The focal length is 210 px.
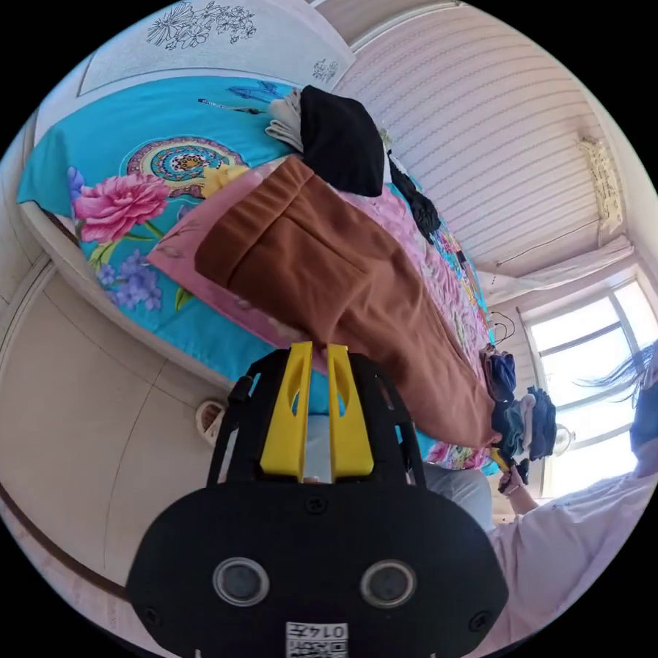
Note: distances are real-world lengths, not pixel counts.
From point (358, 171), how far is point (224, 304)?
44.1cm

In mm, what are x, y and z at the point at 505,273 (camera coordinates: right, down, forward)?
(2081, -682, 1858)

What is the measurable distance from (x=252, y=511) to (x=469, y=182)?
237.9 cm

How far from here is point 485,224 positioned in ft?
5.316

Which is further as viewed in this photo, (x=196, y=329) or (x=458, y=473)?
(x=458, y=473)

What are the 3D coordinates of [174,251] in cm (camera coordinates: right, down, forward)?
(-16.4, -8.6, 17.5)

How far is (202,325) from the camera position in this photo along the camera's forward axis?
0.224 metres

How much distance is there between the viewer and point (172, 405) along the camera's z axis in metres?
0.534

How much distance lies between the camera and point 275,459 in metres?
0.059

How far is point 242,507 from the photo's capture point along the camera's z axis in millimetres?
40

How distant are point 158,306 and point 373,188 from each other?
1.753ft

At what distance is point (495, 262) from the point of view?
186.7cm

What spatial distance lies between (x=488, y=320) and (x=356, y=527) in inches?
71.07

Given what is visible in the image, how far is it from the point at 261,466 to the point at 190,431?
28.63 inches

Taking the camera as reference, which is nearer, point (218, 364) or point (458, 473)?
point (218, 364)

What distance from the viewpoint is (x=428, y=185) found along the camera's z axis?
5.221 feet

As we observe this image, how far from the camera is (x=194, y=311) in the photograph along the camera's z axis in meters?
0.217

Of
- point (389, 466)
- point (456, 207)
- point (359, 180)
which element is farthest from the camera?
point (456, 207)

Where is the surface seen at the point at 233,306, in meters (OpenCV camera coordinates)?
(-0.107, -0.026, 0.216)

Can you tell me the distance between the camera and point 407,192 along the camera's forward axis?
905mm

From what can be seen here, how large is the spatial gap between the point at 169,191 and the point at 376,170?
45.5 centimetres

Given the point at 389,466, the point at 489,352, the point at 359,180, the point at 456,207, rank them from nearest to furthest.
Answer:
the point at 389,466 → the point at 359,180 → the point at 489,352 → the point at 456,207

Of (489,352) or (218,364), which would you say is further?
(489,352)
